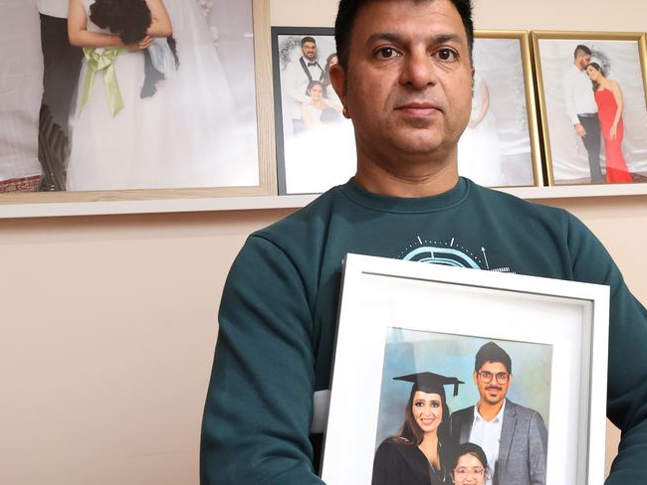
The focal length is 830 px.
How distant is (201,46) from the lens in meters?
2.37

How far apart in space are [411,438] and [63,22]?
5.59 feet

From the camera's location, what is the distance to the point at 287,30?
240cm

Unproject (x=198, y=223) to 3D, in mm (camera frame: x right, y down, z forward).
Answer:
(-345, -55, 2355)

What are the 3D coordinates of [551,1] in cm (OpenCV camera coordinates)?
(72, -77, 257)

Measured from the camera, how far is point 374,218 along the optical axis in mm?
1278

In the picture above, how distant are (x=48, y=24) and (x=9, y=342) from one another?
0.86 m

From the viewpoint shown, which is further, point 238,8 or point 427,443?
point 238,8

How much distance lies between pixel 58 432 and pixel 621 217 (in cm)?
175

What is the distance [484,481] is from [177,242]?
142 cm

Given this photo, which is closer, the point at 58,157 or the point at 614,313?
the point at 614,313

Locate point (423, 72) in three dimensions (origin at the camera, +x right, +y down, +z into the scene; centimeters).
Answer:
(15, -26, 124)

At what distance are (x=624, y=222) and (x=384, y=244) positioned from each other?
155 cm

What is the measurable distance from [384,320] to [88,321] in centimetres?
138

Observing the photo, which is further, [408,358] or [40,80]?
[40,80]

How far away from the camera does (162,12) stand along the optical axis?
7.76ft

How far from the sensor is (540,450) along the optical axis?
1.14 meters

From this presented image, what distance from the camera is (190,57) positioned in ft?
7.75

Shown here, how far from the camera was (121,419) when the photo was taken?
7.60ft

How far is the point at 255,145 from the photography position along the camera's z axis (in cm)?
237

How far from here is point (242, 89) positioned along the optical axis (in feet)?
7.79
